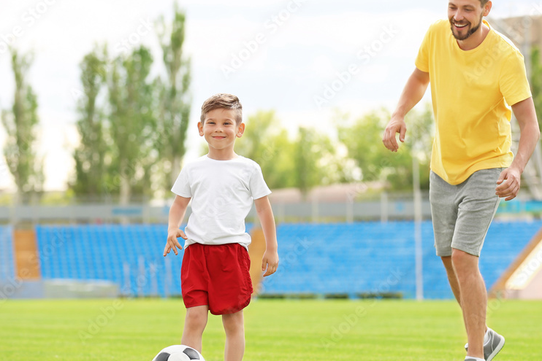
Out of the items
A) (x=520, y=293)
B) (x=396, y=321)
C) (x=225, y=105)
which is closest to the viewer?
(x=225, y=105)

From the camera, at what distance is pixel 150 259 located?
1339 inches

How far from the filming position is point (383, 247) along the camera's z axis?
107 ft

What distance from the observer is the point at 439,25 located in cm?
506

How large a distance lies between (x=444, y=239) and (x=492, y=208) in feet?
1.31

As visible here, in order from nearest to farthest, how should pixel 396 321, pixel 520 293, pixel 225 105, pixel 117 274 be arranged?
pixel 225 105 < pixel 396 321 < pixel 520 293 < pixel 117 274

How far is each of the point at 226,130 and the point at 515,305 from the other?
1700cm

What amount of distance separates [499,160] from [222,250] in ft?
5.96

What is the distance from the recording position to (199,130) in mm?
4565

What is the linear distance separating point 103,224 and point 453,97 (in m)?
33.8

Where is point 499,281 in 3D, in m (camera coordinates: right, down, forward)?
(8.08, 3.57, 27.95)

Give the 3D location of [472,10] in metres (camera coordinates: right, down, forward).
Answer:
(1.19, -1.00, 4.66)

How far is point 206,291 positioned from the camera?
4.31 metres

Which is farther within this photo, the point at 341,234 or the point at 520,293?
the point at 341,234

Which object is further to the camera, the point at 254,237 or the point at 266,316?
the point at 254,237

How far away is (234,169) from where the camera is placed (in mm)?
4470

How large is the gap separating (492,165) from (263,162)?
202ft

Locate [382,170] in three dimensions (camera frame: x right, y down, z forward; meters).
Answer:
(8.67, -0.80, 61.81)

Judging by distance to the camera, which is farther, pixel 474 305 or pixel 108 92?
pixel 108 92

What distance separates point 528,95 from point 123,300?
83.1 ft

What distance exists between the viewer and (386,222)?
113ft

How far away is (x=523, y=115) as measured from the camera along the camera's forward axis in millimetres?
4687

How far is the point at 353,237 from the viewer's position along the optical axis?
3387 cm
